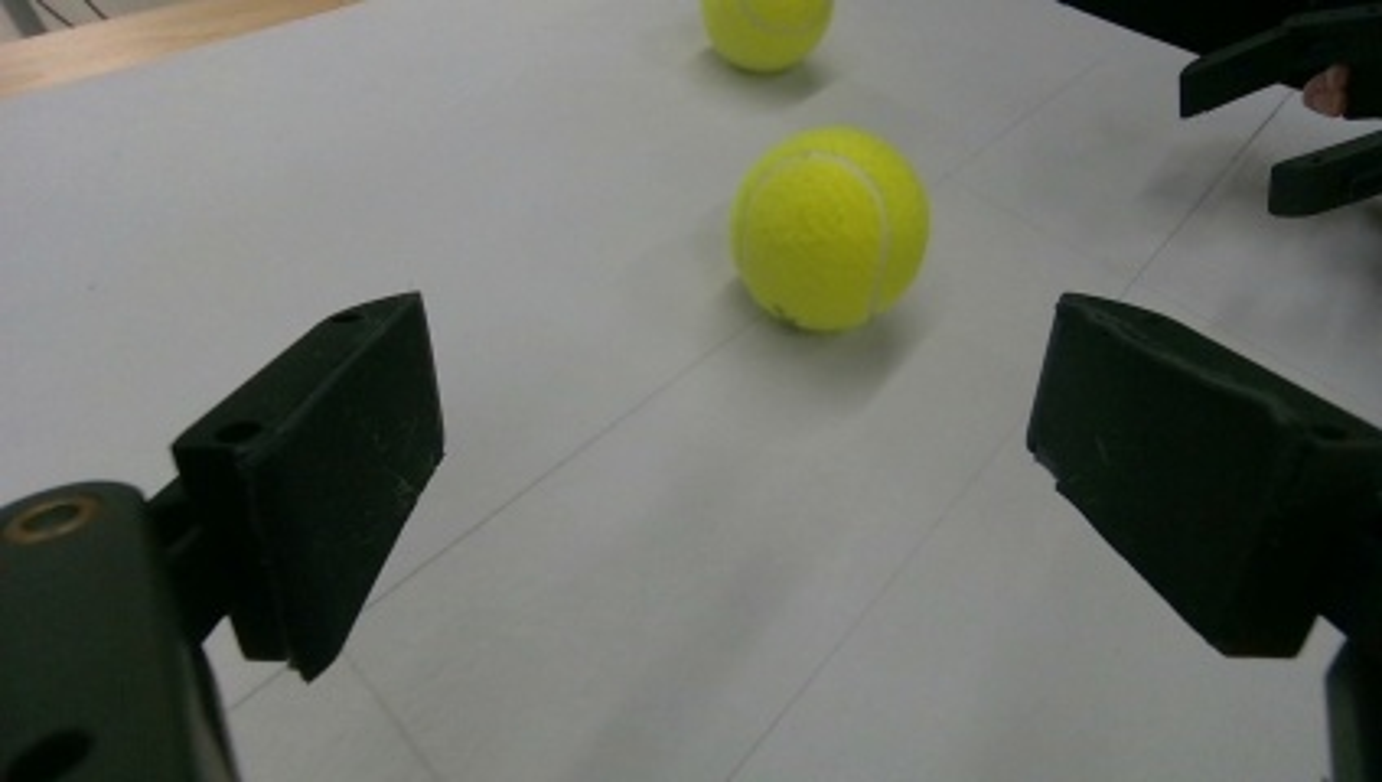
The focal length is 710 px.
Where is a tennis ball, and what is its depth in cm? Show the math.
Pixel: (832, 210)
Edges: (829, 128), (829, 330)
Size in pixels = 330 - 128 = 202 px
Physical size ≈ 6.4 cm
Depth = focal length * physical size / size in pixels = 710 * 6.4 / 202 = 22.5 cm
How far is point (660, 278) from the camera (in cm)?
26.7
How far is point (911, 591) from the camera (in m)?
0.20
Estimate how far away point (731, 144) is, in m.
0.33
